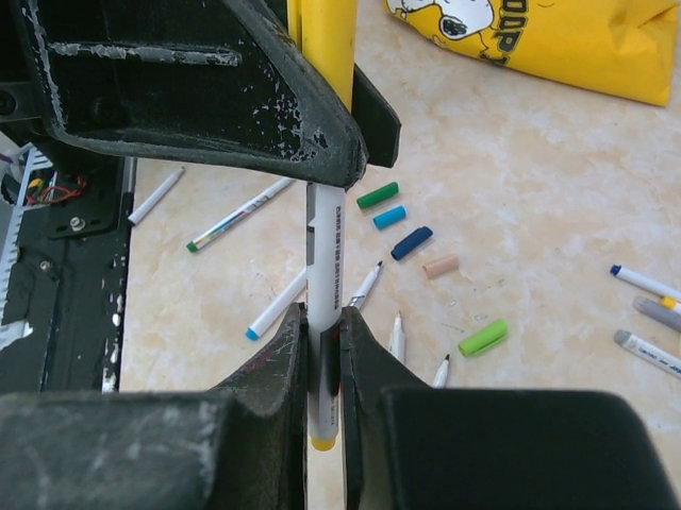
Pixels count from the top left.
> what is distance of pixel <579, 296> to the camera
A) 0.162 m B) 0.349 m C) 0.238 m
B) 0.349 m
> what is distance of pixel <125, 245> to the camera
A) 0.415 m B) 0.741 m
A) 0.415 m
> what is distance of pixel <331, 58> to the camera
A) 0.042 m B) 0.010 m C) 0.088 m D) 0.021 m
C) 0.088 m
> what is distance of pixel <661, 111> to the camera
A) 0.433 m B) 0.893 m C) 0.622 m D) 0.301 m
A) 0.433 m
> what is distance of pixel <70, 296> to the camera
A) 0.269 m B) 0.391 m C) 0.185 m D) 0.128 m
B) 0.391 m
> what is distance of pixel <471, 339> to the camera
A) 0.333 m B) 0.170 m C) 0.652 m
A) 0.333 m
